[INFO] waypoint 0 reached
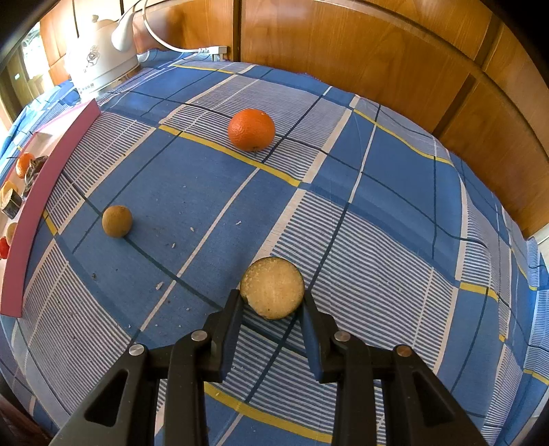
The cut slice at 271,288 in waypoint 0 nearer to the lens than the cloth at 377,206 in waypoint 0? Yes
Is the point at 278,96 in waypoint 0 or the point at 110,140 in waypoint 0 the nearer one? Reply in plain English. Of the point at 278,96 in waypoint 0 and the point at 110,140 in waypoint 0, the lower depth value goes to the point at 110,140 in waypoint 0.
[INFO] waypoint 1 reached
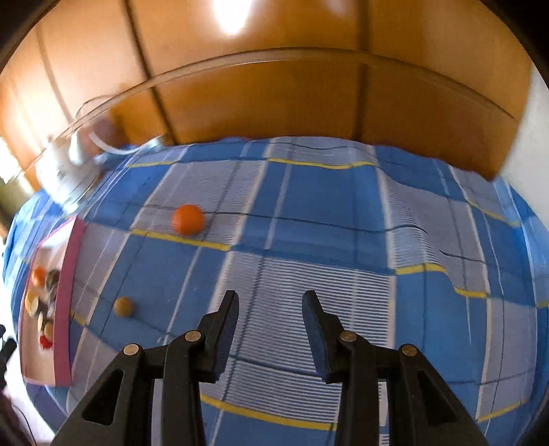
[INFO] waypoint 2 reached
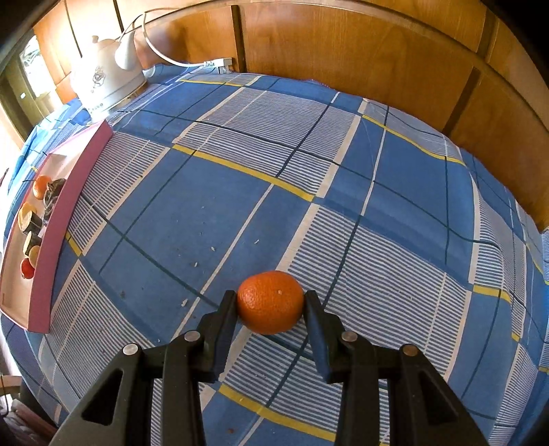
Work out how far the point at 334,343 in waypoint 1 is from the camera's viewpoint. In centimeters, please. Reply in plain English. Relative to the camera, the point at 334,343 in waypoint 1 sits at a depth of 7.5 cm.
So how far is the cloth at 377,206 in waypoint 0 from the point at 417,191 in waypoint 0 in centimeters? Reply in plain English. distance from the cloth at 377,206 in waypoint 0 to the point at 417,191 in waypoint 0 is roughly 6.6 cm
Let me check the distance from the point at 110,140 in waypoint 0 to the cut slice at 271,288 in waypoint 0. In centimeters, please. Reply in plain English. The Euclidean distance from the point at 110,140 in waypoint 0 to the cut slice at 271,288 in waypoint 0 measures 23.7 cm.
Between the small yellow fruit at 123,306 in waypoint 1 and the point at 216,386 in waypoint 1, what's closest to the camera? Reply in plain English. Of the small yellow fruit at 123,306 in waypoint 1 and the point at 216,386 in waypoint 1, the one in front from the camera's view is the point at 216,386 in waypoint 1.
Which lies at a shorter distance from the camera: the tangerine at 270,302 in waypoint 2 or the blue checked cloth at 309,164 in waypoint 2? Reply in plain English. Of the tangerine at 270,302 in waypoint 2 and the blue checked cloth at 309,164 in waypoint 2, the lower depth value goes to the tangerine.
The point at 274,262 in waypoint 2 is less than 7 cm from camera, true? No
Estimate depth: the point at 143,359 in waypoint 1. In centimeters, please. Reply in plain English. Looking through the camera, the point at 143,359 in waypoint 1 is about 6.0 cm away.
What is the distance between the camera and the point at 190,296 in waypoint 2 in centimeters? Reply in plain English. The point at 190,296 in waypoint 2 appears at a camera distance of 13.5 cm.
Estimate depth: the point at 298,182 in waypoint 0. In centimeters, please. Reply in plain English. The depth of the point at 298,182 in waypoint 0 is 16.0 cm.
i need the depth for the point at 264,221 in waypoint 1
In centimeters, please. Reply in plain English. The estimated depth of the point at 264,221 in waypoint 1 from the camera is 23.9 cm.
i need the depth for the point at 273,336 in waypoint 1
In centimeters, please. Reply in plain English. From the lens, the point at 273,336 in waypoint 1 is about 17.0 cm away.
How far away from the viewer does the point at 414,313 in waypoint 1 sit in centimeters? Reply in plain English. Relative to the camera, the point at 414,313 in waypoint 1 sits at a depth of 15.4 cm.
